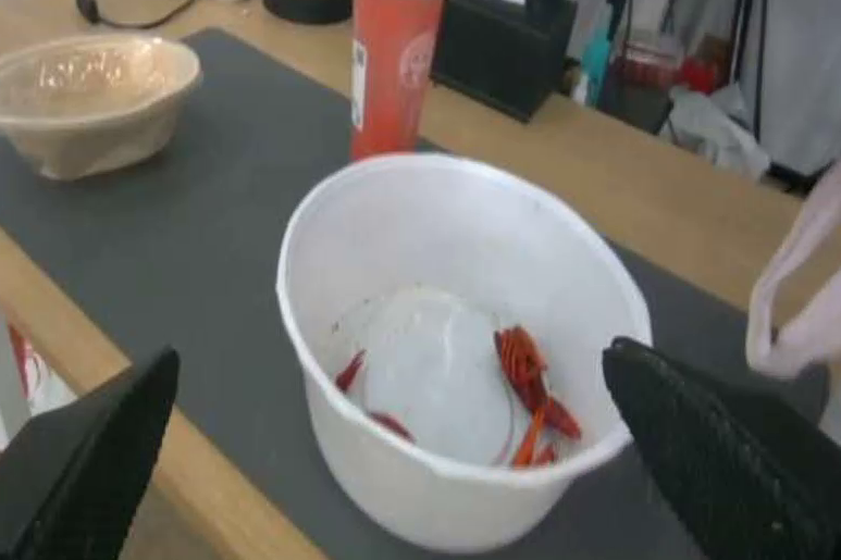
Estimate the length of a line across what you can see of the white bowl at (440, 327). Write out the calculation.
Actual size ≈ 22.2 cm
Edge pixels: (317, 186), (573, 479)
Size in the image = sqrt((573 - 317)^2 + (479 - 186)^2) = 389 px
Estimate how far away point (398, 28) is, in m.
0.428
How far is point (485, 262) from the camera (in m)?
0.445
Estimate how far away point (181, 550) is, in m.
1.143
